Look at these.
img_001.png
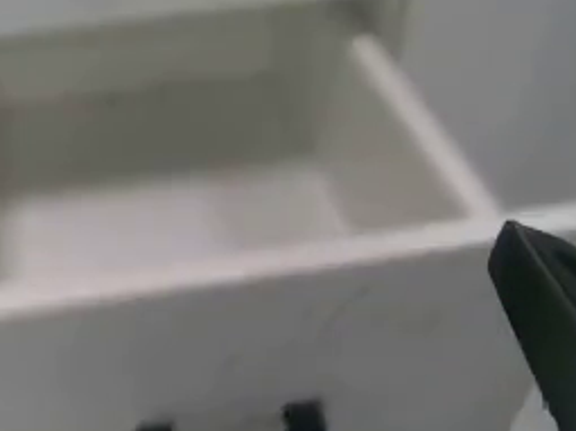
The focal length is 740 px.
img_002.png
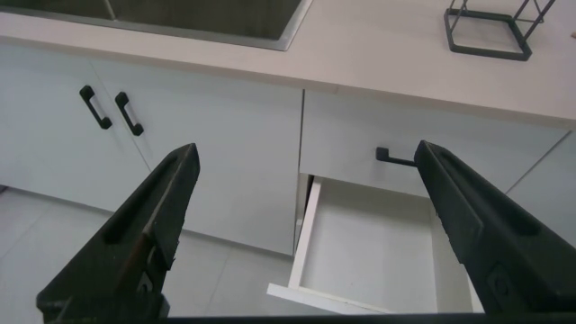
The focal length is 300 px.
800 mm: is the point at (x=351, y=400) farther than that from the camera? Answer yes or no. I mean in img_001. no
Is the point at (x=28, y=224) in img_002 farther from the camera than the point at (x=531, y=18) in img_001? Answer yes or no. yes
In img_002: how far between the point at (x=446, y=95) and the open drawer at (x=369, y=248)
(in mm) 407 mm
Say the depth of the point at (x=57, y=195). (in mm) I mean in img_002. 1015 mm
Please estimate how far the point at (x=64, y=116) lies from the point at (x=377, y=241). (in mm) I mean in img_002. 760 mm
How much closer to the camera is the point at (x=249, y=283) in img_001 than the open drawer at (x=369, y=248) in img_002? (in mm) 362 mm
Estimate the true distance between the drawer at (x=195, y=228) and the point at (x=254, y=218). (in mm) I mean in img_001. 49 mm
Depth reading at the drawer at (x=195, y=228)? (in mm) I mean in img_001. 587 mm
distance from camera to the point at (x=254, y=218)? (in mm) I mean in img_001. 604 mm
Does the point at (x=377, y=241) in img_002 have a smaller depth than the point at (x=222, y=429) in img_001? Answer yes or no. no
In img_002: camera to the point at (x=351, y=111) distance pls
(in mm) 443 mm
